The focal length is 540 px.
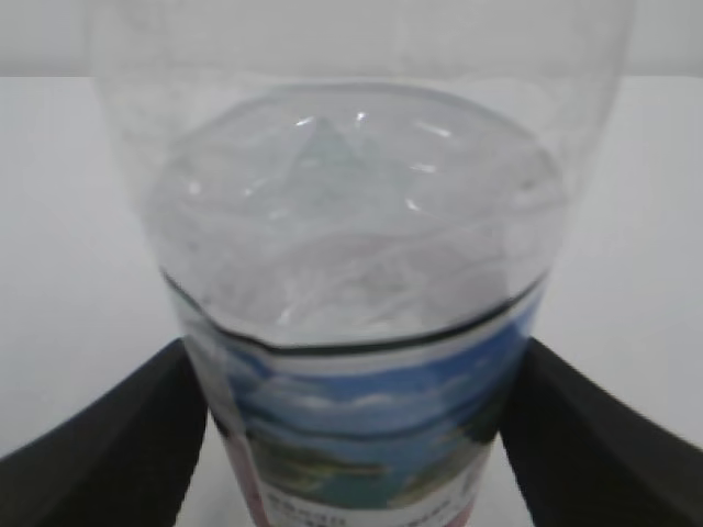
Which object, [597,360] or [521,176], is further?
[521,176]

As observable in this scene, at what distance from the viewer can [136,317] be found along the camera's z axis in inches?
8.69

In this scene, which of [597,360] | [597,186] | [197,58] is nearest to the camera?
[597,360]

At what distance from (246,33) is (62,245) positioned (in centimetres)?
19.7

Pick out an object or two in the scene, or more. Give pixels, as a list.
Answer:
- bottle (352, 276)

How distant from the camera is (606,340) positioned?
21.1 centimetres

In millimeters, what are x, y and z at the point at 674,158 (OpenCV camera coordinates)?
(179, -47, 302)

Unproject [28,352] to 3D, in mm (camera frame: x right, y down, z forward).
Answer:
(-125, 42, 209)

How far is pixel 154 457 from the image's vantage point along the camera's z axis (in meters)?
0.09

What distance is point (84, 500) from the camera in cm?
6.8

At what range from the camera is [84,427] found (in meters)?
0.08

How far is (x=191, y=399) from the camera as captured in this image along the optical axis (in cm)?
10.6

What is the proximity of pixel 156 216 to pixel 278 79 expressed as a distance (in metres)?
0.15

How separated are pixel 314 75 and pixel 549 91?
0.16 meters

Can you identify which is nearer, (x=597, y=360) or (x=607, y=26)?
(x=597, y=360)

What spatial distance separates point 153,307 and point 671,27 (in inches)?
14.72

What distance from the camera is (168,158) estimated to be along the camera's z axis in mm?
302

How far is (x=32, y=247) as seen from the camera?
25.1 centimetres
